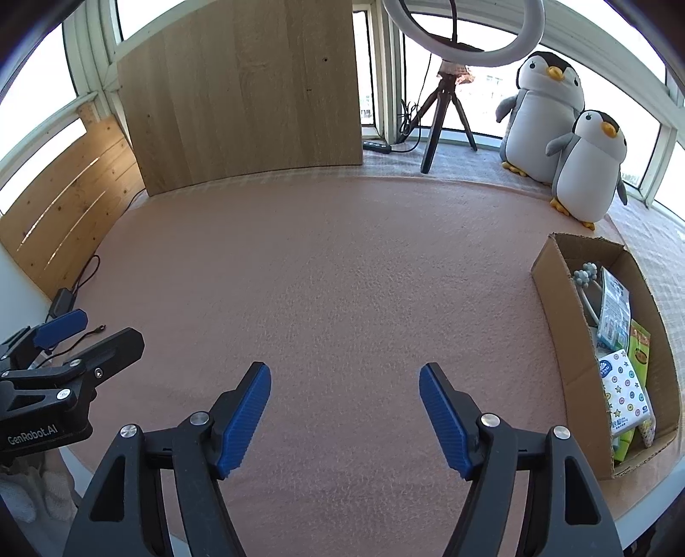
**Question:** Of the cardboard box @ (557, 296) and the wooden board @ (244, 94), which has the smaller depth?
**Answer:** the cardboard box

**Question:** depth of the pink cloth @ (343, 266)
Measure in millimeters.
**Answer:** 300 mm

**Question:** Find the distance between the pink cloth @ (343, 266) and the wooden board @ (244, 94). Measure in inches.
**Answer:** 15.1 in

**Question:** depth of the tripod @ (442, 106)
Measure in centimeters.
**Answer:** 34.3 cm

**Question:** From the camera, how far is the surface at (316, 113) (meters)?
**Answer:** 0.378 m

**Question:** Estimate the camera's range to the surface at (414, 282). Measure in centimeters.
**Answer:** 27.7 cm

